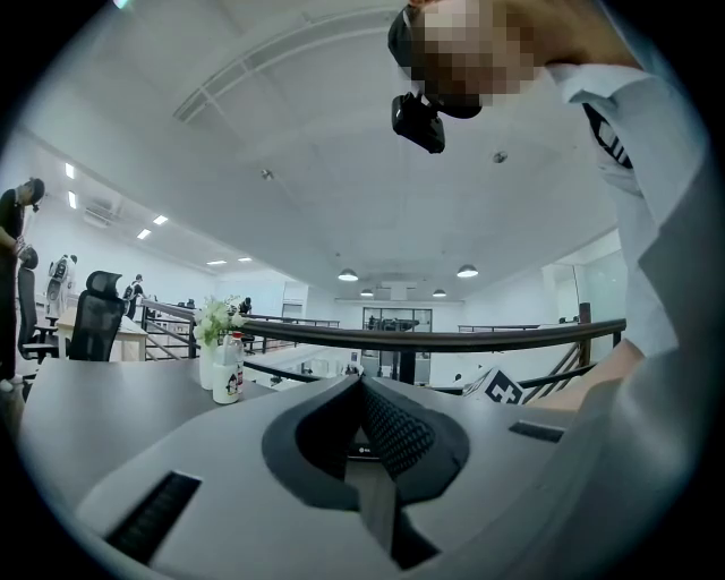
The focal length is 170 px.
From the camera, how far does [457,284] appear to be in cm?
604.6

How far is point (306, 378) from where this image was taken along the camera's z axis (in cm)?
68.1

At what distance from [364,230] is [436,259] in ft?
8.738

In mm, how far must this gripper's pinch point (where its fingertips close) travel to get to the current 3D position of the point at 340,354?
8043

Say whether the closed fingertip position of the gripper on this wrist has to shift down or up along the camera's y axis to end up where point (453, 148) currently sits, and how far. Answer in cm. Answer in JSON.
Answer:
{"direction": "up", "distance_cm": 215.5}

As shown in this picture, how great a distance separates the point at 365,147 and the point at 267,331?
278.3cm

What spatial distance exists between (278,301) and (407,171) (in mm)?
5305

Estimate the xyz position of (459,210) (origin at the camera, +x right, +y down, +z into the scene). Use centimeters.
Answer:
(205.0, -168.4, 319.0)

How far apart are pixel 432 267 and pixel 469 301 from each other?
2.125 m

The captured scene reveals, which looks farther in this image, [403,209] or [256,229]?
[403,209]

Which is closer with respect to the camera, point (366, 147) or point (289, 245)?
point (366, 147)

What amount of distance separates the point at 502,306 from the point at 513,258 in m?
1.553

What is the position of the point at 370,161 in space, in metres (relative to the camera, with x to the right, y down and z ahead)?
(0.127, -2.071, 2.403)

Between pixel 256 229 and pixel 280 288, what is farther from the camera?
pixel 280 288

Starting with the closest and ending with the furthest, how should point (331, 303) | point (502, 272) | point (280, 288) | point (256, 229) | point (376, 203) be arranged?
point (256, 229) → point (376, 203) → point (502, 272) → point (280, 288) → point (331, 303)

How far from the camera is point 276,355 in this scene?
373.3 centimetres

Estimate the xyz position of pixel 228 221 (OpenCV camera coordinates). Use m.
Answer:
(-2.276, -1.141, 2.345)

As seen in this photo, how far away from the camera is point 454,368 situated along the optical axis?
610.6 centimetres

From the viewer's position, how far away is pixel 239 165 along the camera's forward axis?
7.211 feet

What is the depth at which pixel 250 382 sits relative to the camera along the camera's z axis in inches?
23.60

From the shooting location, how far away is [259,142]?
75.12 inches

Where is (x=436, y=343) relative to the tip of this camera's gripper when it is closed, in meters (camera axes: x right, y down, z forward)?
(0.265, 0.152, 0.483)

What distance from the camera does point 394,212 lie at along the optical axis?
3550mm

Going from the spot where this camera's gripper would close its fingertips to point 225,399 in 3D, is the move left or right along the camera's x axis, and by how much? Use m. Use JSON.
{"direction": "left", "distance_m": 0.431}

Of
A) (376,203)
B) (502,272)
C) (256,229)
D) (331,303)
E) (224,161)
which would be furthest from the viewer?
(331,303)

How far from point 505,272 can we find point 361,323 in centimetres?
518.6

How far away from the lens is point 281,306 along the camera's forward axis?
546.6 centimetres
